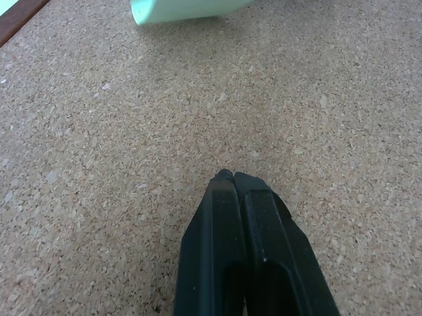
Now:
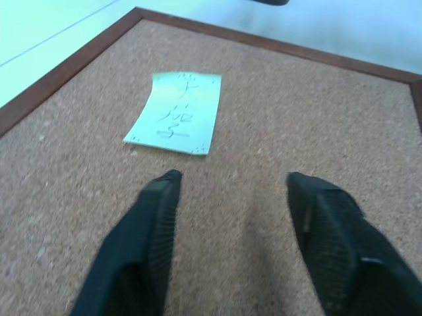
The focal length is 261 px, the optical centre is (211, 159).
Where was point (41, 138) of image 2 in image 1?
[3, 82]
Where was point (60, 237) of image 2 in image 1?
[29, 180]
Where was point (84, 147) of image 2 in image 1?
[51, 85]
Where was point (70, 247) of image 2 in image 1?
[39, 189]
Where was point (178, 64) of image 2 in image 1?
out of view
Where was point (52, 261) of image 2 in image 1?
[21, 205]
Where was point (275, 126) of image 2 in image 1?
[270, 40]
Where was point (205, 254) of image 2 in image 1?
[189, 184]
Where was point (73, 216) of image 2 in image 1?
[41, 158]
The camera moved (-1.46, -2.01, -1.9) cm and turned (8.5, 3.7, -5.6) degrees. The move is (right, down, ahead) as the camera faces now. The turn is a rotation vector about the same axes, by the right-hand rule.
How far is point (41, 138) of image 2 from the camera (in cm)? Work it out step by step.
Match in image 1: (3, 82)
Lens distortion: small
Corrected for the turn = (3, 82) rotated by (-8.5, -3.7, 5.6) degrees = (-10, 99)
Disparity in x = -10 − 41 = -51 px
Pixels from centre = -10 − 211 = -221 px
Depth = (focal length × move right − pixels from centre × move ahead) / disparity = (261 × (-1.46) − (-221) × (-1.9)) / (-51) = (-381.06 − 419.9) / (-51) = -800.96 / (-51) = 15.7 cm
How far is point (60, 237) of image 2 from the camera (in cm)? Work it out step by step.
Match in image 1: (29, 180)
Lens distortion: small
Corrected for the turn = (29, 180) rotated by (-8.5, -3.7, 5.6) degrees = (-4, 202)
Disparity in x = -4 − 60 = -64 px
Pixels from centre = -4 − 211 = -215 px
Depth = (focal length × move right − pixels from centre × move ahead) / disparity = (261 × (-1.46) − (-215) × (-1.9)) / (-64) = (-381.06 − 408.5) / (-64) = -789.56 / (-64) = 12.3 cm
